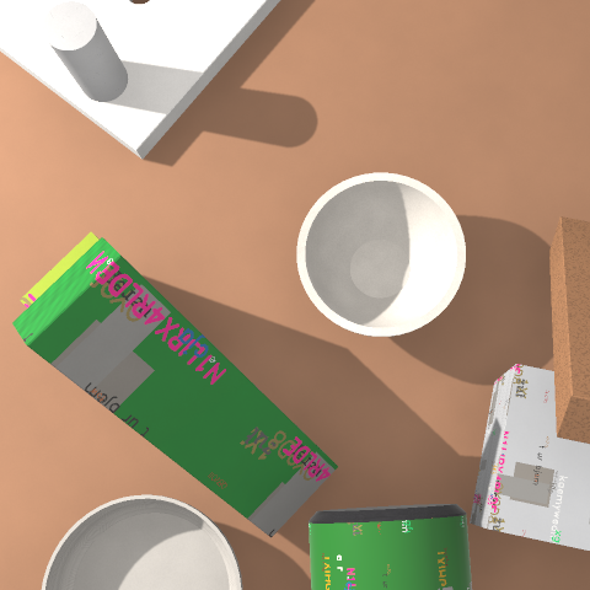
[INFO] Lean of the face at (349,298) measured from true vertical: 46 degrees
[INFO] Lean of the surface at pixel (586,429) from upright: 43 degrees
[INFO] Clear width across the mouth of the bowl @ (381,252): 7.7 centimeters
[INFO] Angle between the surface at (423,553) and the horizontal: 22 degrees
